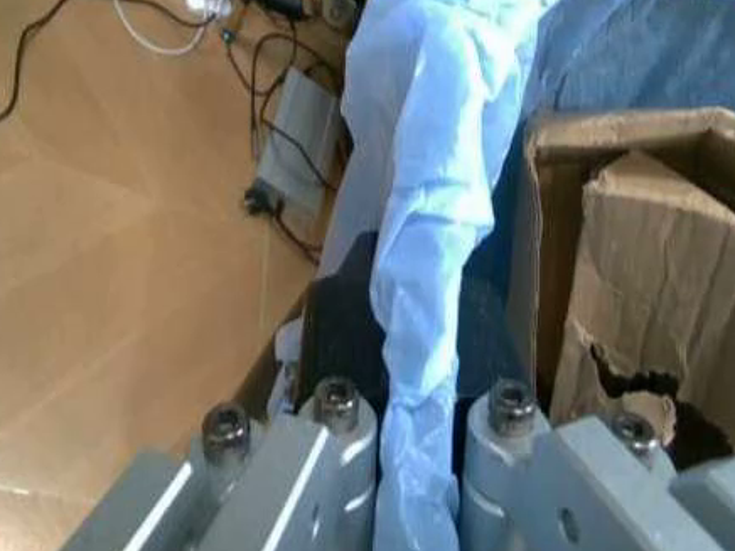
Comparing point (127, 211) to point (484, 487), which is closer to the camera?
point (484, 487)

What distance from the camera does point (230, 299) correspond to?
0.950 meters

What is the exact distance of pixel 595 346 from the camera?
0.157 m

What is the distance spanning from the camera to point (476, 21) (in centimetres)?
9.2

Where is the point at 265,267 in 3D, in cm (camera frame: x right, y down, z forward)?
(-18.8, -1.2, 100.9)

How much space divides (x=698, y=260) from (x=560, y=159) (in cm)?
3.9

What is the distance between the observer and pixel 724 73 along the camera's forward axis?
15.7cm

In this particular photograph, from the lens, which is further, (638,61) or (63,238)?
(63,238)

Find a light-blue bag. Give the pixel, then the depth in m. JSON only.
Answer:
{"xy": [437, 197], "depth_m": 0.087}

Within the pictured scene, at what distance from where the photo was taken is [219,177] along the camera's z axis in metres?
1.024

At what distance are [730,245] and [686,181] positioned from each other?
0.65 inches

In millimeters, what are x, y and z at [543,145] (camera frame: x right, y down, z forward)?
(49, -27, 152)

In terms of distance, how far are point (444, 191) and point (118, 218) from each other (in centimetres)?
91.8

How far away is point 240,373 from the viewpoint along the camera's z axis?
90.9cm

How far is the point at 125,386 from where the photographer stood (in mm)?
810

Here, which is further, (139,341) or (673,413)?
(139,341)

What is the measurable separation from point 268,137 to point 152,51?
0.258 meters

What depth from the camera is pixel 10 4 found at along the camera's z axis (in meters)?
0.926
